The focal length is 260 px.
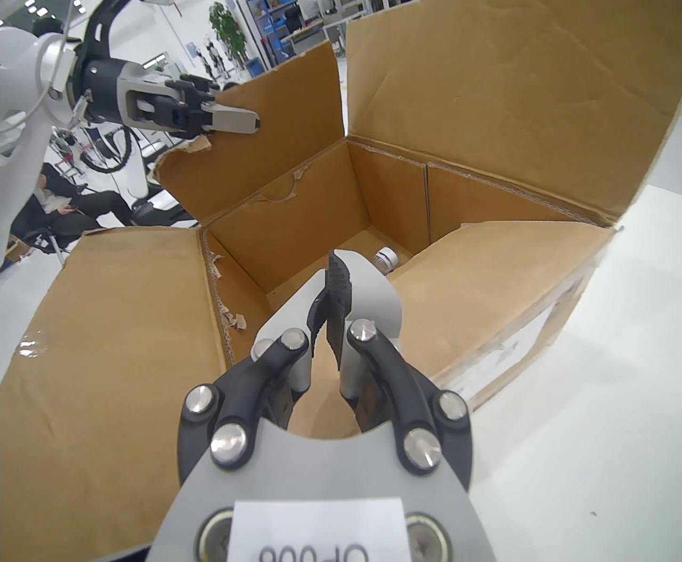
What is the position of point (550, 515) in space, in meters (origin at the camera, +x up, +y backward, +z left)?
(-0.186, -0.170, -0.168)

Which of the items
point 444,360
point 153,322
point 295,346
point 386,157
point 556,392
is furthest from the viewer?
point 386,157

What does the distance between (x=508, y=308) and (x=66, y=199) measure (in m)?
2.402

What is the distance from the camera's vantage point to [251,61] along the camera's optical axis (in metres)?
4.676

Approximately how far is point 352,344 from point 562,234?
14.9cm

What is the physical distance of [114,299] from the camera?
0.195 metres

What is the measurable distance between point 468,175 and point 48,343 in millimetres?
333

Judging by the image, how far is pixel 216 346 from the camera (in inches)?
7.00

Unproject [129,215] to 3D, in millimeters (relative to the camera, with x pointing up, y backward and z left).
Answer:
(427, -1875, 1518)

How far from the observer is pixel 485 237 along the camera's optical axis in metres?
0.183

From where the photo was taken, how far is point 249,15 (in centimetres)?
402.9

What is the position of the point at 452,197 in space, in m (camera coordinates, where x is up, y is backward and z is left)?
(0.071, -0.237, -0.114)

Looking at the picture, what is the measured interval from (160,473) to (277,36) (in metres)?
5.732

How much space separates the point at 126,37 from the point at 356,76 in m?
7.296

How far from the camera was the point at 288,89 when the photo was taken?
10.80 inches

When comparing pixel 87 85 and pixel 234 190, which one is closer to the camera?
pixel 87 85

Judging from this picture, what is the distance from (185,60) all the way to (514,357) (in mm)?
7476

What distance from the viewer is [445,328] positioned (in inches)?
5.35

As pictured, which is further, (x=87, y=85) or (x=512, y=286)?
(x=87, y=85)

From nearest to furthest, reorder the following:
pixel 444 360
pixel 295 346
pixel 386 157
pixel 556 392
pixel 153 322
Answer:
pixel 295 346, pixel 444 360, pixel 153 322, pixel 556 392, pixel 386 157

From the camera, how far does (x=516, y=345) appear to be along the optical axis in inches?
5.83

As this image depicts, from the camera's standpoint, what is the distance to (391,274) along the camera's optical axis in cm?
22.2

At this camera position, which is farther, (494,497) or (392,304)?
(494,497)
